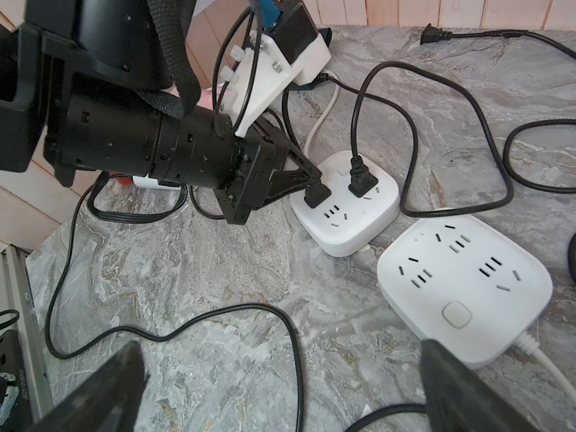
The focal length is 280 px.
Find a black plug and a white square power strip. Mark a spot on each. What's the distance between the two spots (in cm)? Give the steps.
Black plug: pixel (364, 180), depth ≈ 28.7 cm
White square power strip: pixel (465, 286), depth ≈ 21.4 cm
Difference in the image plane ≈ 9.7 cm
Depth difference = 28.7 − 21.4 = 7.3 cm
Total distance = √(difference in the image plane² + depth difference²) = √(9.7² + 7.3²) = 12.1 cm
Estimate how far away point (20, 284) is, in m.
0.463
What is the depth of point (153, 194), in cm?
47.7
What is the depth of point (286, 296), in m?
0.292
